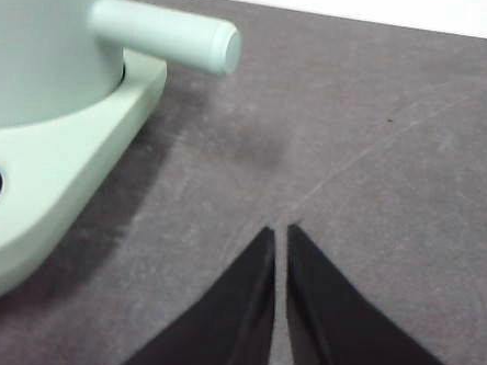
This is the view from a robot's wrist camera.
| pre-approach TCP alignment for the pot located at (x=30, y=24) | 13 centimeters left and 3 centimeters up. |
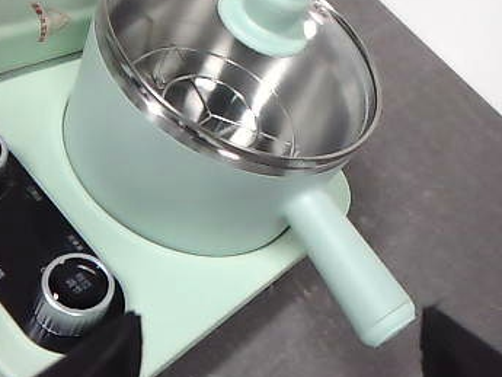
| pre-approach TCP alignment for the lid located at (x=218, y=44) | 4 centimeters left and 0 centimeters up. |
